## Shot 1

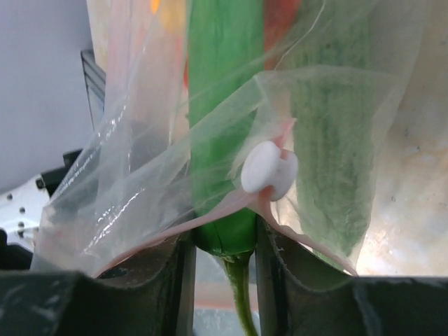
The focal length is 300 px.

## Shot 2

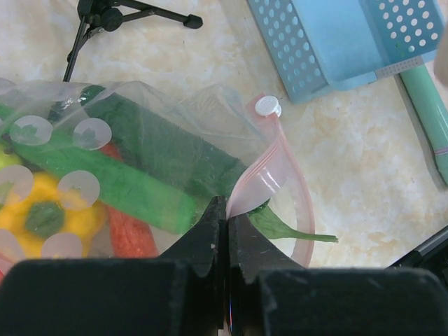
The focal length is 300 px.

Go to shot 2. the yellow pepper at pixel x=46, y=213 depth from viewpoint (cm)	19.6
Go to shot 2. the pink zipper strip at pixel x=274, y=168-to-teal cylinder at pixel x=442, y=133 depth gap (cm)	28.8
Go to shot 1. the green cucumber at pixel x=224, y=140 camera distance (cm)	12.0
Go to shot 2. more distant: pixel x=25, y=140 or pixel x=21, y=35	pixel x=21, y=35
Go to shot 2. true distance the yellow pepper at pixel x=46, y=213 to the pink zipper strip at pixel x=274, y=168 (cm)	15.3
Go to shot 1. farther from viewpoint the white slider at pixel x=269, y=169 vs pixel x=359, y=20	pixel x=359, y=20
